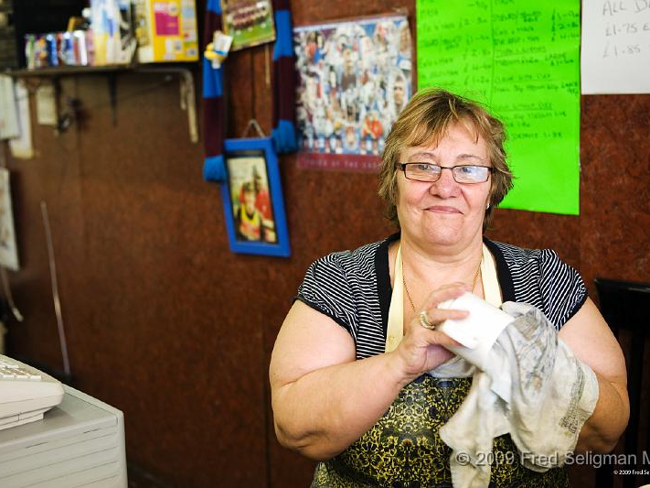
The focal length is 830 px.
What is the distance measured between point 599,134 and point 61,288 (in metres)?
3.29

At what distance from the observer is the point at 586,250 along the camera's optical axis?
211 cm

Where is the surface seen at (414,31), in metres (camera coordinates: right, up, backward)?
(0.26, 0.62, -2.42)

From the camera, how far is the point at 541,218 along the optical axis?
220 centimetres

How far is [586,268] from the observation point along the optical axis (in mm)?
2119

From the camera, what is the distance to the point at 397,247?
1.95 meters

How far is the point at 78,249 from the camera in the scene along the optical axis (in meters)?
4.29

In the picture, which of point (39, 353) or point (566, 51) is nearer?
point (566, 51)

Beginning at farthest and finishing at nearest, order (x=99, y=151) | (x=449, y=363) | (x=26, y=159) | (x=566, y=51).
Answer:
(x=26, y=159)
(x=99, y=151)
(x=566, y=51)
(x=449, y=363)

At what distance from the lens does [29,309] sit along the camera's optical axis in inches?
192

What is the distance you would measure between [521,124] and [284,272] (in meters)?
1.15

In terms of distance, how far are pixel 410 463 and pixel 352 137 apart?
124 cm

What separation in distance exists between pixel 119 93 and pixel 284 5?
49.8 inches

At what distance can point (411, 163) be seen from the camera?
1.79 meters

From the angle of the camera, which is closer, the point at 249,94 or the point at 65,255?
the point at 249,94

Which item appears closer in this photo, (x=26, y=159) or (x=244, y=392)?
(x=244, y=392)

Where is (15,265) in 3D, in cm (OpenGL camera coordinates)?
(-184, -13, -491)

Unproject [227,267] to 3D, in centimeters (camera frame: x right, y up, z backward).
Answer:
(-39, -9, -328)

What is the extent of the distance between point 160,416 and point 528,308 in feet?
8.62

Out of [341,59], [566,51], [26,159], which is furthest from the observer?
[26,159]

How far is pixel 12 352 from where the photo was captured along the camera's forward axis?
5.27 metres

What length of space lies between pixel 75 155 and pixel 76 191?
19 cm

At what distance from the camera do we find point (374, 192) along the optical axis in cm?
263
